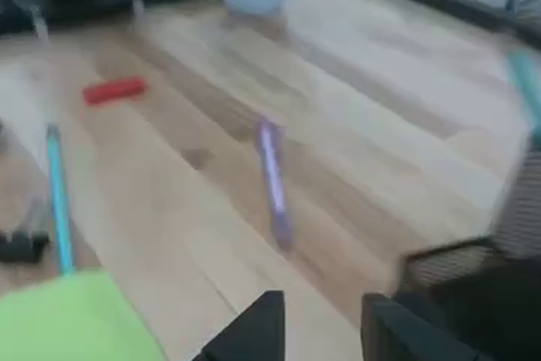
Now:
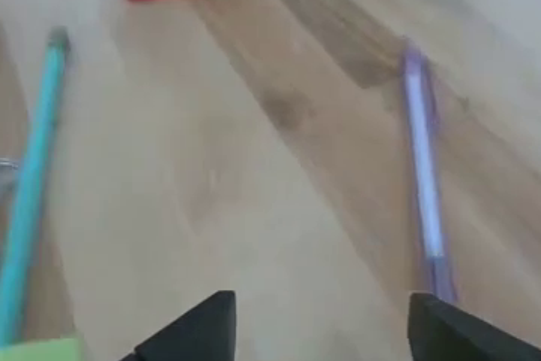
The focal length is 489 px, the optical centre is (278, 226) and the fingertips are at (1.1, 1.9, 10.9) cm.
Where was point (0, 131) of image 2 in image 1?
[30, 183]
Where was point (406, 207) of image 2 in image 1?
[266, 196]
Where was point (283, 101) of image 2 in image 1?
[194, 153]
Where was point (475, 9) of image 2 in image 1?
[305, 95]
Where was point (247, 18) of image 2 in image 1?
[167, 110]
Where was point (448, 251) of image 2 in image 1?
[287, 210]
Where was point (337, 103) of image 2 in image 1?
[227, 151]
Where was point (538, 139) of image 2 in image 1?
[335, 157]
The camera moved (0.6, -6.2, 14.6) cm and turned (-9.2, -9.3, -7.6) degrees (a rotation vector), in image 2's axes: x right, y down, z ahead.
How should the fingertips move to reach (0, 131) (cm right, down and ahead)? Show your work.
In image 1: (30, 183)
Lens distortion: small
With the camera's turn undone = (30, 183) rotated by (9.2, 9.3, 7.6) degrees = (129, 81)
Shift in x = 129 − 0 = 129 px
Pixels from centre = 129 − 278 = -149 px
Depth = (focal length × move right − pixels from centre × move ahead) / shift = (489 × 0.6 − (-149) × 14.6) / 129 = (293.4 − (-2175.4)) / 129 = 2468.8 / 129 = 19.1 cm
Right of the camera ≈ -11.0 cm
Down from the camera ≈ -3.8 cm
From the fingertips = (right, down, depth) − fingertips = (-11.0, -3.8, 19.1) − (1.1, 1.9, 10.9) = (-12.1, -5.7, 8.2) cm
Between the fingers? no
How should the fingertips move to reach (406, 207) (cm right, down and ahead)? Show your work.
In image 1: (266, 196)
Lens distortion: small
With the camera's turn undone = (266, 196) rotated by (9.2, 9.3, 7.6) degrees = (356, 119)
Shift in y = 119 − 207 = -88 px
Pixels from centre = 119 − 226 = -107 px
Depth = (focal length × move down − pixels from centre × move ahead) / shift = (489 × (-6.2) − (-107) × 14.6) / (-88) = (-3031.8 − (-1562.2)) / (-88) = -1469.6 / (-88) = 16.7 cm
Right of the camera = (x − centre x) × depth / focal length = (406 − 278) × 16.7 / 489 = 4.4 cm
Down from the camera = (y − centre y) × depth / focal length = (207 − 226) × 16.7 / 489 = -0.6 cm
From the fingertips = (right, down, depth) − fingertips = (4.4, -0.6, 16.7) − (1.1, 1.9, 10.9) = (3.3, -2.5, 5.8) cm
Between the fingers? no
